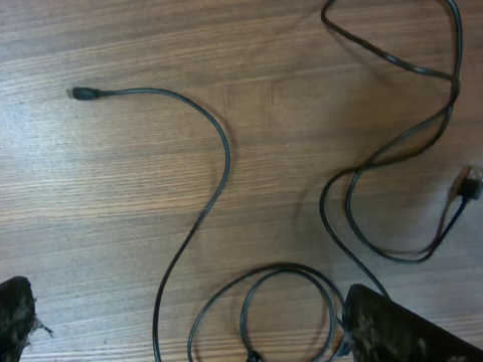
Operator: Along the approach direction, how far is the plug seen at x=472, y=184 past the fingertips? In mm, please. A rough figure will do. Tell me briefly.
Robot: Close to 181mm.
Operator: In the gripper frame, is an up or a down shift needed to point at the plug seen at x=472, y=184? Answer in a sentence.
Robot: It's down in the gripper's frame.
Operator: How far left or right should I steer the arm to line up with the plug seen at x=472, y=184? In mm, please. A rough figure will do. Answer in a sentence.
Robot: It's 243mm right.
